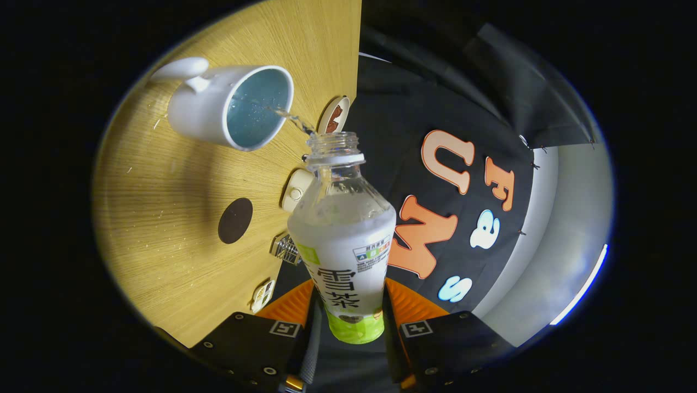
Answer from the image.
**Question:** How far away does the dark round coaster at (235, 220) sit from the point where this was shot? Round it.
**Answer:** 0.32 metres

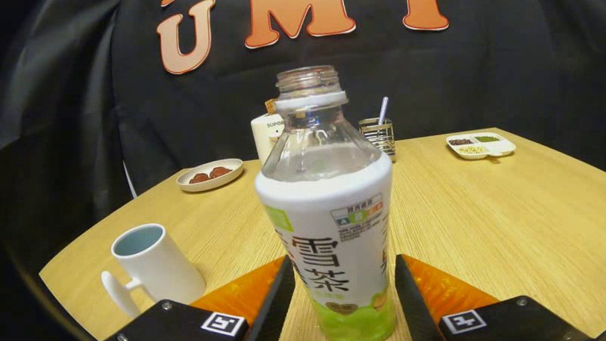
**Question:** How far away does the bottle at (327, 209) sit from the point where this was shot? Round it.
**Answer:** 0.09 metres

